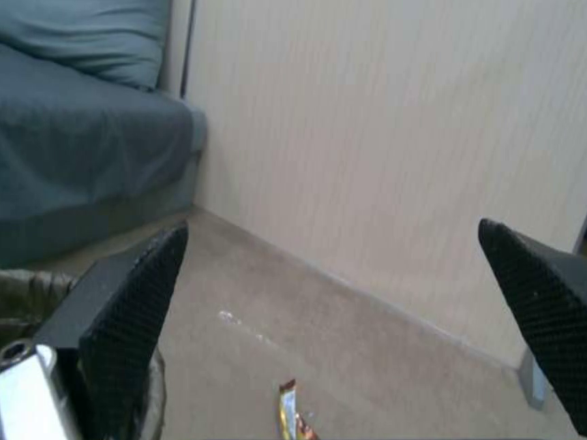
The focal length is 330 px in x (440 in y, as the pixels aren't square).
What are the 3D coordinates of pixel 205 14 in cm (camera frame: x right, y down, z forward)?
(-30.4, -53.5, 116.4)

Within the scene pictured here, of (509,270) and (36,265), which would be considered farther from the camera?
(36,265)

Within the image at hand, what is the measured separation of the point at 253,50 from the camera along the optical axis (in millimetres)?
1121

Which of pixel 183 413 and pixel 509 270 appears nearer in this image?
pixel 509 270

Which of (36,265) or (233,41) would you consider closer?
(36,265)

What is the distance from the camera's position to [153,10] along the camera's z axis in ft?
3.722

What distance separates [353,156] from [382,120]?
0.122 metres

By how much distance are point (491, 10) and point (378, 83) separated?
317 mm

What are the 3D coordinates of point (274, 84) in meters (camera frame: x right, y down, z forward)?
(-0.063, -0.341, 1.118)

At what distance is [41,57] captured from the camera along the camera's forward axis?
3.282 ft

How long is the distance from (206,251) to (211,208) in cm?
26.7

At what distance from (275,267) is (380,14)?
664 millimetres

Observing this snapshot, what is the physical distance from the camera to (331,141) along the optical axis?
1080 millimetres

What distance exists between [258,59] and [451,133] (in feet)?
2.093

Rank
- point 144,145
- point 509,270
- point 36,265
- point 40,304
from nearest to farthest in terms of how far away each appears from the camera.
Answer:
point 509,270
point 40,304
point 36,265
point 144,145

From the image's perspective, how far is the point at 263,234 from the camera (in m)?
1.241

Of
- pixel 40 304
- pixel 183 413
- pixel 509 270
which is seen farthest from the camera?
pixel 183 413

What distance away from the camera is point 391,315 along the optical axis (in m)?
1.071

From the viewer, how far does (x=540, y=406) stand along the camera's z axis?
0.867 m

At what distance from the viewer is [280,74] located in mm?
1101

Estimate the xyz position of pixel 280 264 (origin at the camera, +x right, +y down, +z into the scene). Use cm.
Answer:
(-4.3, 11.4, 113.0)

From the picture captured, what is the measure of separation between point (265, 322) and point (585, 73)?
36.33 inches

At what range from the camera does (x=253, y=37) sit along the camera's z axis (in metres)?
1.113
